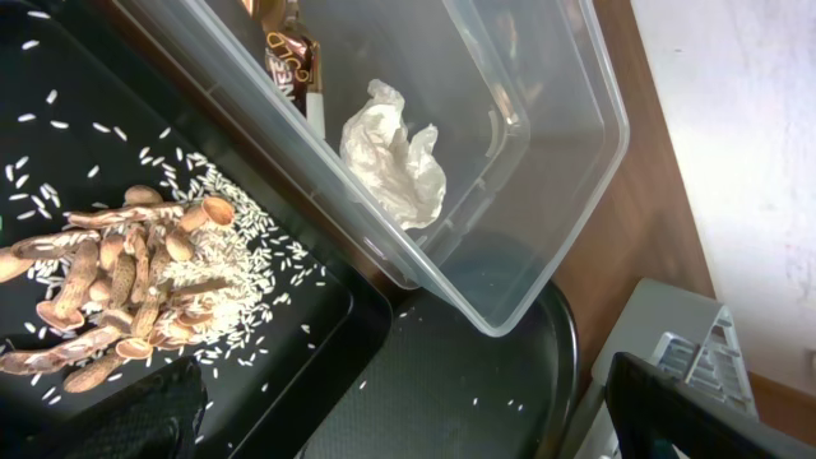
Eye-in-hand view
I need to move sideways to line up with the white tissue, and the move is 0.008m to the left.
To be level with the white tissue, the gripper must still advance 0.174m.
